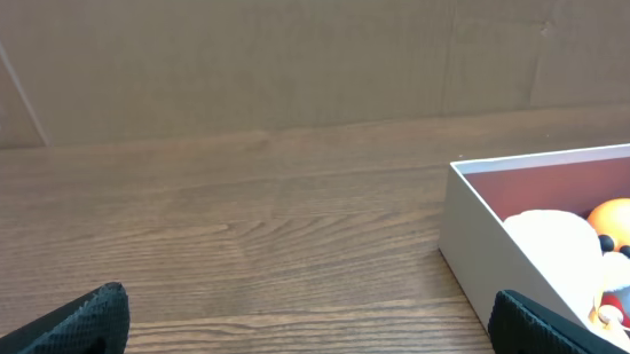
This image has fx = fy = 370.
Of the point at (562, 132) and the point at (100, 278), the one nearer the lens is the point at (100, 278).
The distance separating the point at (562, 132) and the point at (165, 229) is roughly 56 cm.
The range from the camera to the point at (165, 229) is 40 cm.
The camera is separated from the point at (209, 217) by 42 cm.
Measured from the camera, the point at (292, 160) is 52 cm away.
